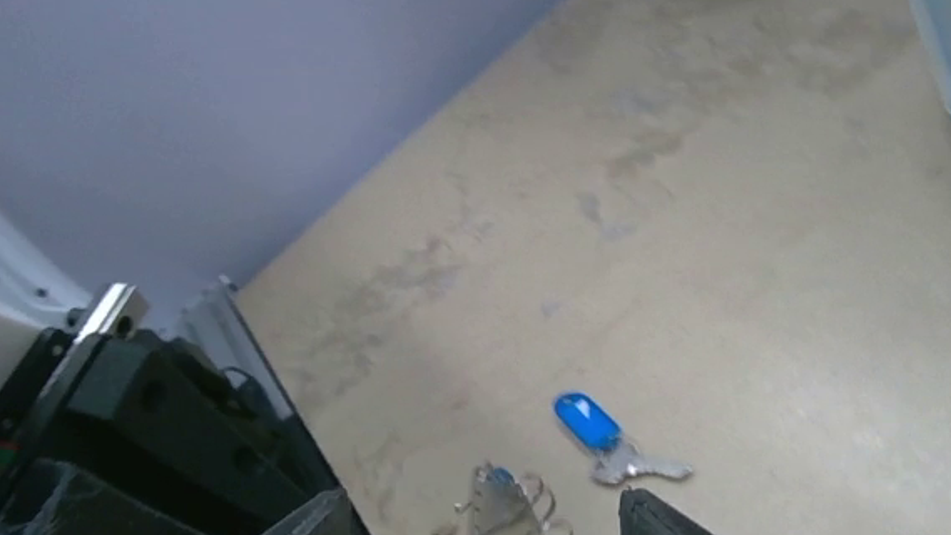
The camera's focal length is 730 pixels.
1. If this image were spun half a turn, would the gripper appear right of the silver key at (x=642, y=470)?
yes
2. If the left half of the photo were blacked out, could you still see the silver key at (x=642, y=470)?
yes
